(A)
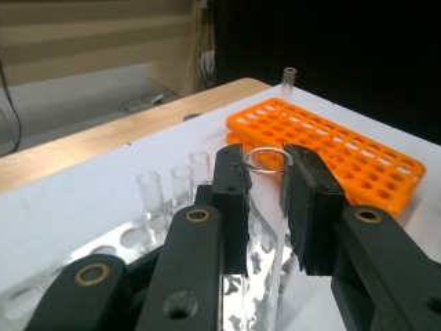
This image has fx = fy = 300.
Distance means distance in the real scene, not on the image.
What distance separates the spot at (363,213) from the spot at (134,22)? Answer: 1.70m
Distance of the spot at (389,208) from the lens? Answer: 0.30m
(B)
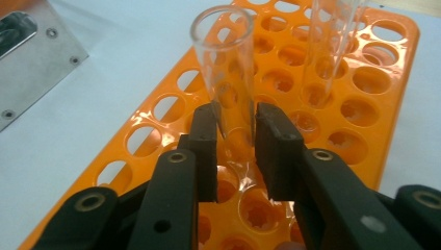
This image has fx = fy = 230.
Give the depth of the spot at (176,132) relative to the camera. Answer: 0.12m
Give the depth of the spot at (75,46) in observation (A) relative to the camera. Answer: 1.41m
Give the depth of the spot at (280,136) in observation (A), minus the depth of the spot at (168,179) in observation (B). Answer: 0.32m
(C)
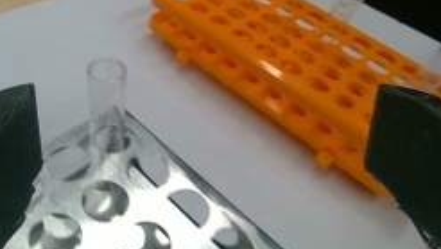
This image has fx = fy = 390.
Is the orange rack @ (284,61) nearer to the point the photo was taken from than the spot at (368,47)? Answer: Yes
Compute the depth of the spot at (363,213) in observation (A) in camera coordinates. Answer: 0.07m
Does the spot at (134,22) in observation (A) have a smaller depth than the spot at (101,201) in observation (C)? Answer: No
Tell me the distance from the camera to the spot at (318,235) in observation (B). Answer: 0.06m
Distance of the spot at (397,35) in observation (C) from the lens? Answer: 0.47m
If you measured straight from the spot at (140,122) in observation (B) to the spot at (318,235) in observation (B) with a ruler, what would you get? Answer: 0.10m
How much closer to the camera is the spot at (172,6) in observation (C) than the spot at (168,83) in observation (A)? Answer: 1.79m
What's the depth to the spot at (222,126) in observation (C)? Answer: 0.30m
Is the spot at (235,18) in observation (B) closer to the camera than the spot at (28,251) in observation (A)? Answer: Yes
